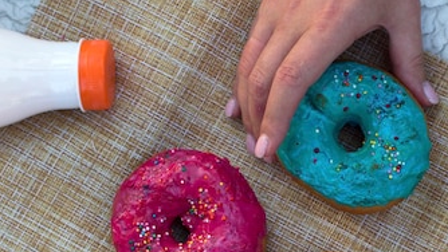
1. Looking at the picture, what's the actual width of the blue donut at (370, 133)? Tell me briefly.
Probably around 0.078 meters.
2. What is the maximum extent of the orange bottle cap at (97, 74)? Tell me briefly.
0.038 meters.
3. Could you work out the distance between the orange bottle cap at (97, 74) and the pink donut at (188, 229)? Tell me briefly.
They're about 0.101 meters apart.
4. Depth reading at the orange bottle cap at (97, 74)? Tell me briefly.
0.757 meters, roughly.
